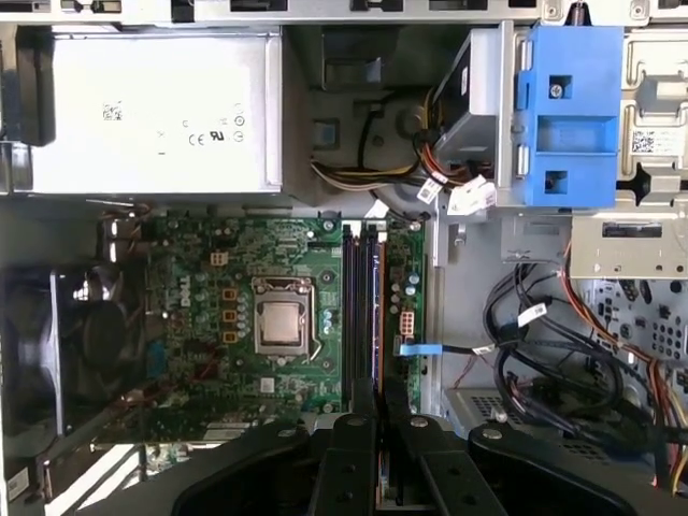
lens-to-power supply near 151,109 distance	21.1 cm
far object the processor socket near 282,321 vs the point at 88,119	the processor socket near 282,321
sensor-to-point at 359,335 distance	35.5 cm
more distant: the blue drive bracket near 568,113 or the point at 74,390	the point at 74,390
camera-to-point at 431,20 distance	19.6 cm
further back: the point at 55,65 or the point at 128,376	the point at 128,376
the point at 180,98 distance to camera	21.0 cm
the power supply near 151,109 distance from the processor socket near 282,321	19.8 cm
